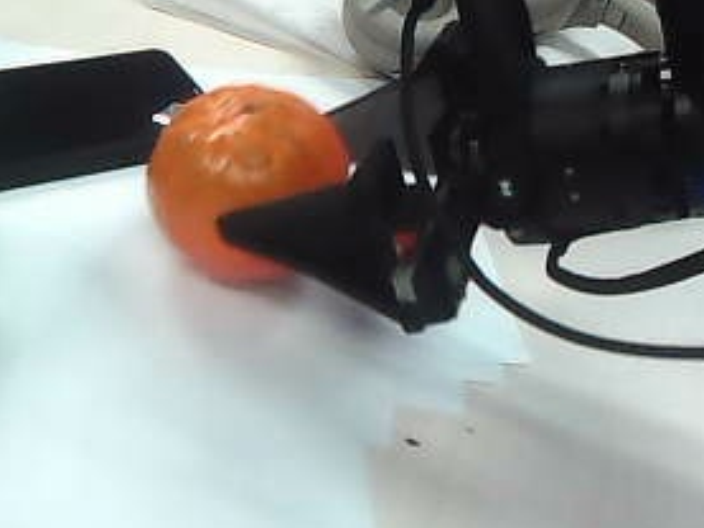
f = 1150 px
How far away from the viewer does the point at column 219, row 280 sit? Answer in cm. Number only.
46.4
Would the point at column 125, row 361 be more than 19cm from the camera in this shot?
Yep
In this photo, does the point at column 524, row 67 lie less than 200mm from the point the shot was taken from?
Nope
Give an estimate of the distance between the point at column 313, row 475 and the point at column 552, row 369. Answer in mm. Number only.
116
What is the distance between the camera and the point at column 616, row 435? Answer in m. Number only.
0.441
